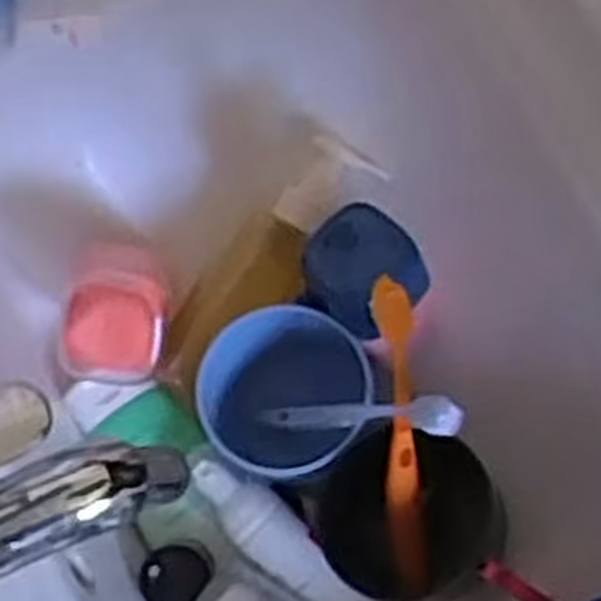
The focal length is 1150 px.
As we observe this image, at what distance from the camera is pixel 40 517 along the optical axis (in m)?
0.42

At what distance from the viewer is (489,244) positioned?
64.4 centimetres

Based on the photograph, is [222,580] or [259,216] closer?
[222,580]

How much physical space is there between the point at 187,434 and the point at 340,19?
0.771ft

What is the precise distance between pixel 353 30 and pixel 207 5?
77mm

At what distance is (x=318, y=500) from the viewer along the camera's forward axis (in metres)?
0.63

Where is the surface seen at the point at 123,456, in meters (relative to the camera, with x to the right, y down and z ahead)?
(-0.065, 0.058, 0.431)

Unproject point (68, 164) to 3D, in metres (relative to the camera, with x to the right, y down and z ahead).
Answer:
(-0.124, -0.072, 0.645)

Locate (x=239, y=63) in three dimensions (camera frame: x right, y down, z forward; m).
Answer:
(-0.032, -0.126, 0.637)

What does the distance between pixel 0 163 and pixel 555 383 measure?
1.048ft

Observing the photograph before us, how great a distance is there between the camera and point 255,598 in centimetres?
57.9

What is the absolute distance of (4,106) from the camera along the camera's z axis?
625mm

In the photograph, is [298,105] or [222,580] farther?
[298,105]

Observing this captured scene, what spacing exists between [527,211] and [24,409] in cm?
34.9

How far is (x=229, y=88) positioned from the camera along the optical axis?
645mm

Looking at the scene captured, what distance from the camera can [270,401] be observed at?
2.130 ft

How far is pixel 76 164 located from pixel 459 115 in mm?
209

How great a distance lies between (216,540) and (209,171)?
8.14 inches

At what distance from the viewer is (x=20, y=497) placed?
1.369 ft

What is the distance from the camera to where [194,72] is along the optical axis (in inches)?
25.08
